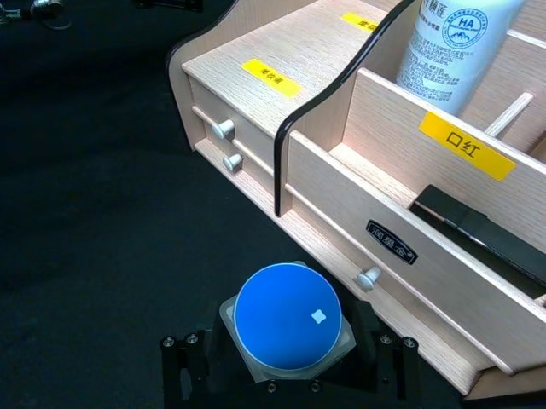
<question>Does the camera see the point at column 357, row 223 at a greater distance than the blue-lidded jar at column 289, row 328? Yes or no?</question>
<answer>Yes.</answer>
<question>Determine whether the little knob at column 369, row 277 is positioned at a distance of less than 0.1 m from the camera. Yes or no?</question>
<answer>No.</answer>
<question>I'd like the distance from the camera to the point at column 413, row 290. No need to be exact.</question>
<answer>About 0.18 m.</answer>
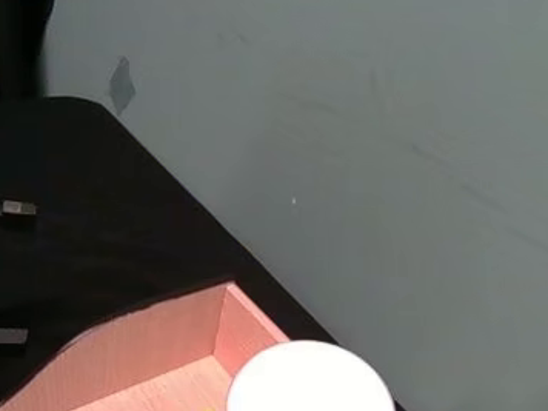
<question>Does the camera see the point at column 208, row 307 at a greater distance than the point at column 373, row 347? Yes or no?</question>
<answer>No.</answer>
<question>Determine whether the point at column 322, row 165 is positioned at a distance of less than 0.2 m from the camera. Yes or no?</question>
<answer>No.</answer>
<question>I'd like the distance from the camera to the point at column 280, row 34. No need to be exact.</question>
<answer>About 0.52 m.</answer>
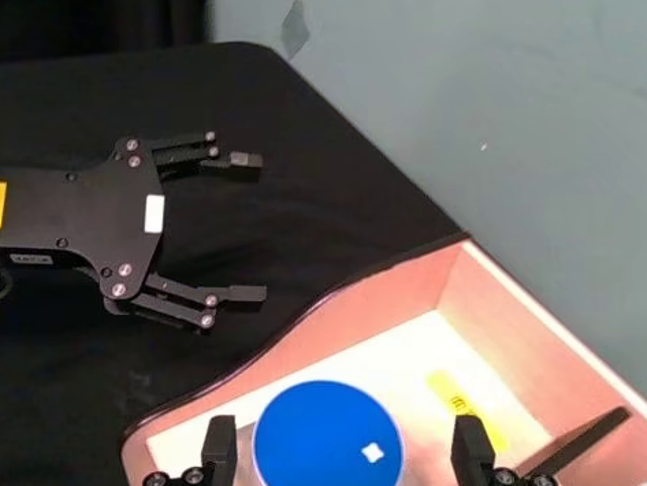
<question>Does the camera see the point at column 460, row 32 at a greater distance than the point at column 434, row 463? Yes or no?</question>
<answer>Yes.</answer>
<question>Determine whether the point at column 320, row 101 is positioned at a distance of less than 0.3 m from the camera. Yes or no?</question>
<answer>No.</answer>
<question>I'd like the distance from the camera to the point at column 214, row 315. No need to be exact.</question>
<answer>About 0.26 m.</answer>
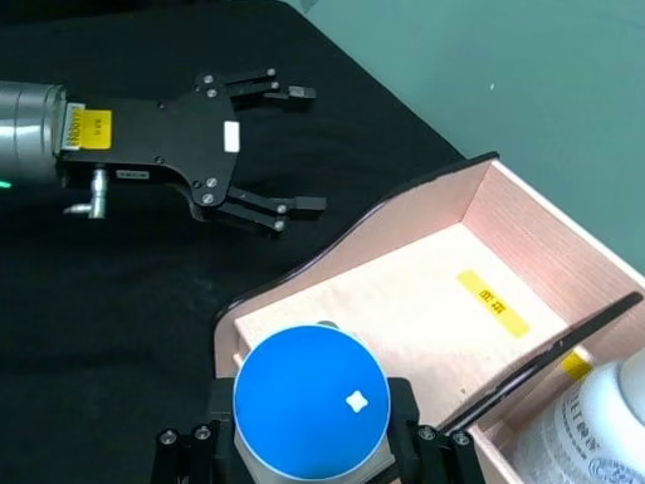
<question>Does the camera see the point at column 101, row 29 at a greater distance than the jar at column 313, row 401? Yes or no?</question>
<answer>Yes.</answer>
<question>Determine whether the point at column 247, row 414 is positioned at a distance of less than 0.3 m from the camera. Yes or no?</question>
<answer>Yes.</answer>
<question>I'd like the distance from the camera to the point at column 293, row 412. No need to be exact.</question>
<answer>About 0.15 m.</answer>
